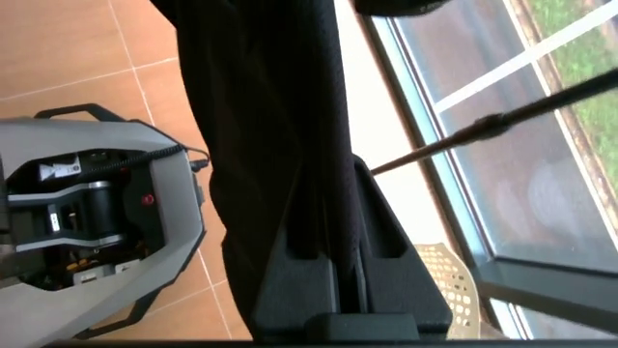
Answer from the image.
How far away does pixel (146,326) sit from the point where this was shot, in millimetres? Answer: Maybe 977 mm.
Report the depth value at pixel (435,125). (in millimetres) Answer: The camera is 1244 mm from pixel (435,125).
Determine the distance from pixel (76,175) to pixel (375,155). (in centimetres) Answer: 96.0 cm
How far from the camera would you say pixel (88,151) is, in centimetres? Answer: I'd estimate 85.3 cm.
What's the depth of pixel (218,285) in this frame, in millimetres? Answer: About 1056 mm.
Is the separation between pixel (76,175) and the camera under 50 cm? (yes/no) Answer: No
